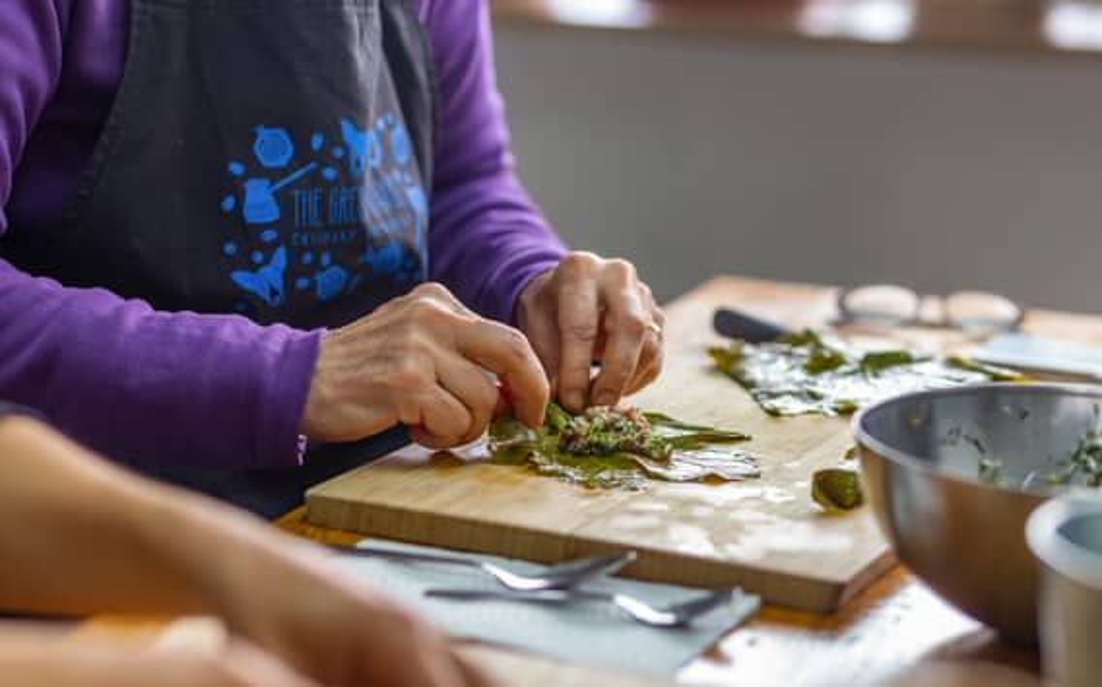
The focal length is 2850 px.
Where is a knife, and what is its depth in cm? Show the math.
Position in the image: (745, 327)
Edges: (713, 319), (788, 332)
Size in pixels = sqrt((788 - 713)^2 + (332 - 319)^2) = 76 px
True size: about 6.6 cm
Depth = focal length * true size / size in pixels = 2850 * 6.6 / 76 = 247.5 cm
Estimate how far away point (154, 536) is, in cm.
149.1
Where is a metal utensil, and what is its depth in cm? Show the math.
Position in the image: (604, 596)
Edges: (425, 592), (728, 600)
Size in pixels = sqrt((728 - 425)^2 + (600 - 592)^2) = 303 px
True size: about 18.4 cm
Depth = focal length * true size / size in pixels = 2850 * 18.4 / 303 = 173.1 cm
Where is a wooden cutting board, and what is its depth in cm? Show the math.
Position in the image: (656, 517)
Edges: (307, 511), (842, 458)
Size in pixels = sqrt((842 - 307)^2 + (511 - 458)^2) = 538 px
True size: about 35.8 cm
Depth = focal length * true size / size in pixels = 2850 * 35.8 / 538 = 189.6 cm
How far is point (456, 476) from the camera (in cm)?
197.9
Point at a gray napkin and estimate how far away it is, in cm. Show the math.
Position in the image: (551, 621)
Edges: (338, 563), (714, 641)
Size in pixels = sqrt((714 - 338)^2 + (641 - 563)^2) = 384 px
True size: about 23.2 cm
Depth = focal length * true size / size in pixels = 2850 * 23.2 / 384 = 172.2 cm
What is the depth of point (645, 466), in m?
1.99
